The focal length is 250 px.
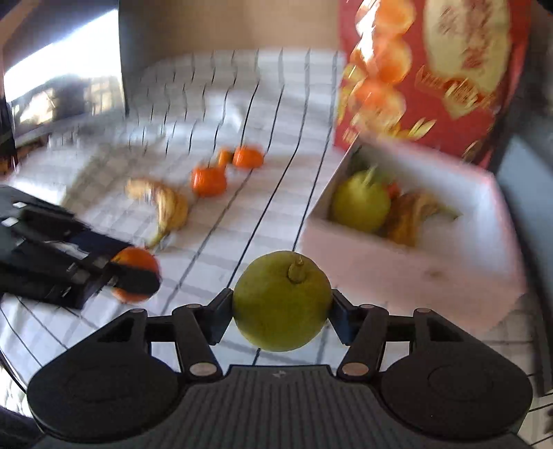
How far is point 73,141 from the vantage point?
0.51 m

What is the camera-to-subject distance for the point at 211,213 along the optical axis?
31.1 cm

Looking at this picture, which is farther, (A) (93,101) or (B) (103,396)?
(A) (93,101)

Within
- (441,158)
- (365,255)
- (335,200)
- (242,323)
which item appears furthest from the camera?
(441,158)

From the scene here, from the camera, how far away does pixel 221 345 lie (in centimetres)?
19.4

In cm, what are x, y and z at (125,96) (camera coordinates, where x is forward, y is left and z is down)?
(35.8, 27.7, -24.8)

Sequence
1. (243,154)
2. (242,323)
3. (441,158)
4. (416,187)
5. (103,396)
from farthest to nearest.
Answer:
(243,154)
(416,187)
(441,158)
(242,323)
(103,396)

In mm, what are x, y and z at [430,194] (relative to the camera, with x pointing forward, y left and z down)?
(280, -189, -48)

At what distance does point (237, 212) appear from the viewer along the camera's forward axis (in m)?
0.31

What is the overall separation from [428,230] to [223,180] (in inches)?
10.34

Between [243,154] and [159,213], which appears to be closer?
[159,213]

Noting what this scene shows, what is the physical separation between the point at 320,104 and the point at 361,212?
0.923 ft

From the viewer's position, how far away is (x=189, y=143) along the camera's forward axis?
431 mm

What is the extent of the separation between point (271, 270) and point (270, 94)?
0.41m

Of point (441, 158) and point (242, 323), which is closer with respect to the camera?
point (242, 323)

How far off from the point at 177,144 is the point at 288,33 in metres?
0.29

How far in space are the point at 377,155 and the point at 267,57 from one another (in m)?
0.27

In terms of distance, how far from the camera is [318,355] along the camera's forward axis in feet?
0.61

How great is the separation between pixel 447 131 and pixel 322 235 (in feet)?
0.80

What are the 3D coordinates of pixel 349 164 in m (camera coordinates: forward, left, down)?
(0.284, -0.082, -0.080)

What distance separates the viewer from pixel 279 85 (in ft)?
1.38

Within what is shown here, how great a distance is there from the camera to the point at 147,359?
2.16 inches

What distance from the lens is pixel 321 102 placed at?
0.42 m
